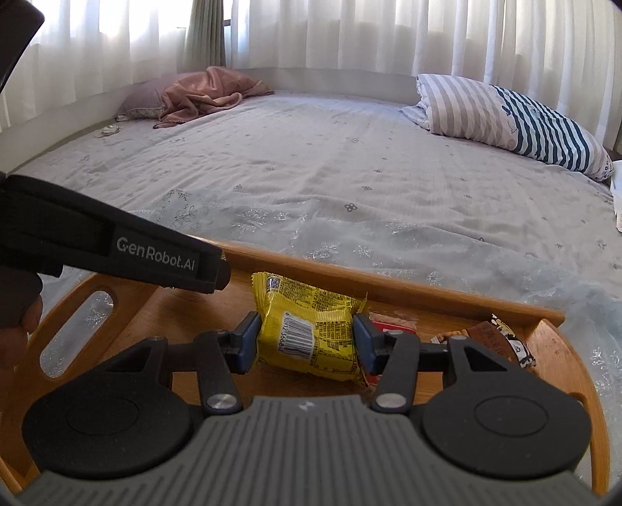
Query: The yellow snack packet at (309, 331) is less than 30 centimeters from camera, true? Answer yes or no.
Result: Yes.
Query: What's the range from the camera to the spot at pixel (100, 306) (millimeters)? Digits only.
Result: 173
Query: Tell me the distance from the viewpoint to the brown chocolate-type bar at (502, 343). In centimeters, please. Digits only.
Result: 15.0
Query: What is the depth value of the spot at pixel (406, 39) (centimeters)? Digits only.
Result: 99.4
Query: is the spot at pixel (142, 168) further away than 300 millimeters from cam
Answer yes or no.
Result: Yes.
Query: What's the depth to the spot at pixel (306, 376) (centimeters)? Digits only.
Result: 15.3
